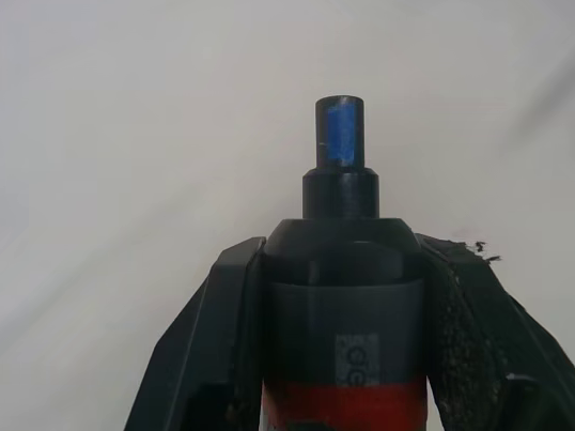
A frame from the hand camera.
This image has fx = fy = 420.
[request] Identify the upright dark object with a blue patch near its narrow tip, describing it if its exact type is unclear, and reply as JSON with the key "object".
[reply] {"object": "black cylindrical device with a stepped, narrow end, possibly an electric screwdriver"}
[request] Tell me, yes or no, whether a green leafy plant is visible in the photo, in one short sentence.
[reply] No, there is no green leafy plant in the photo.
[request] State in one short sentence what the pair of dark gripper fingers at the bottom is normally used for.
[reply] They are normally used for grasping and holding objects.
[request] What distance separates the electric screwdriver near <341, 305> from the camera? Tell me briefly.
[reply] About 74 mm.
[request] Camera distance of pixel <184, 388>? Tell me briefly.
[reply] The camera is 60 mm from pixel <184, 388>.
